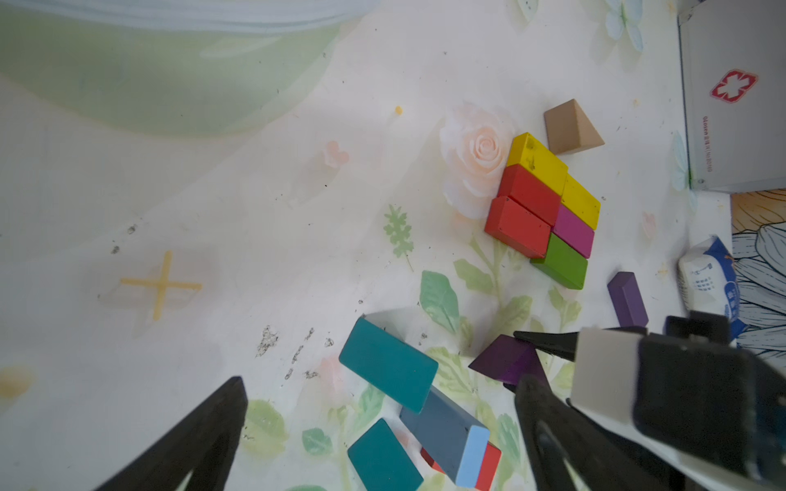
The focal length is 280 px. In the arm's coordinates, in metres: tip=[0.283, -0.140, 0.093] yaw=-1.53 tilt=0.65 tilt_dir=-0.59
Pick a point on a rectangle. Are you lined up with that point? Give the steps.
Rectangle: at (397, 369)
Where the gripper would land, going straight down: (328, 328)
Offset right in the picture ≈ 0.035 m
Offset up in the picture ≈ -0.019 m
Picture right, in the arm's axes = (cos(yaw), sin(yaw)) = (cos(-1.53), sin(-1.53)) = (0.041, -0.999)
Picture up, in the arm's axes = (-sin(yaw), cos(yaw)) = (0.999, 0.041)
Move = offset right * picture right + offset up * picture up = 0.035 * (0.041, -0.999) + (-0.019) * (0.999, 0.041) = (-0.018, -0.036) m
Goal = tip + move = (0.283, -0.140) + (-0.018, -0.036) = (0.265, -0.176) m
Length of the move = sqrt((-0.018)^2 + (-0.036)^2) = 0.040 m
Lined up (within 0.02 m)? 0.040 >= 0.02, so no
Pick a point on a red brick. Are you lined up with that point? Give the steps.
Red brick: at (514, 226)
Where the gripper would land, going straight down: (328, 328)
Offset right in the picture ≈ 0.154 m
Offset up in the picture ≈ 0.065 m
Picture right, in the arm's axes = (cos(yaw), sin(yaw)) = (cos(-1.53), sin(-1.53)) = (0.041, -0.999)
Picture up, in the arm's axes = (-sin(yaw), cos(yaw)) = (0.999, 0.041)
Move = offset right * picture right + offset up * picture up = 0.154 * (0.041, -0.999) + 0.065 * (0.999, 0.041) = (0.071, -0.151) m
Goal = tip + move = (0.283, -0.140) + (0.071, -0.151) = (0.354, -0.291) m
Length of the move = sqrt(0.071^2 + (-0.151)^2) = 0.167 m
Lined up (within 0.02 m)? 0.167 >= 0.02, so no
